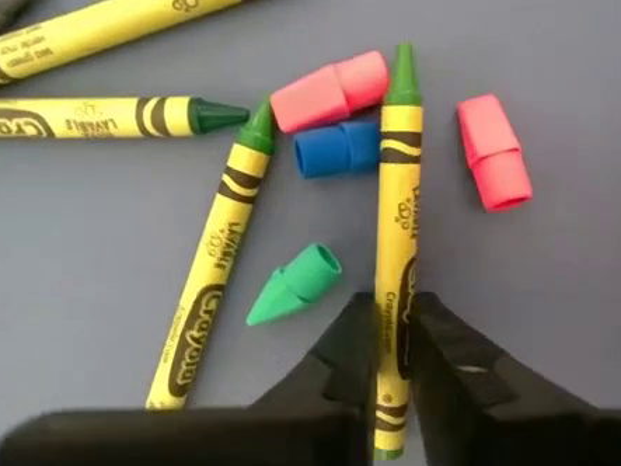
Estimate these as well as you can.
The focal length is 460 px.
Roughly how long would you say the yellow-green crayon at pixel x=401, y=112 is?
That's around 0.084 m.
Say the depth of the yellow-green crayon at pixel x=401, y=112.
It's roughly 0.083 m from the lens.
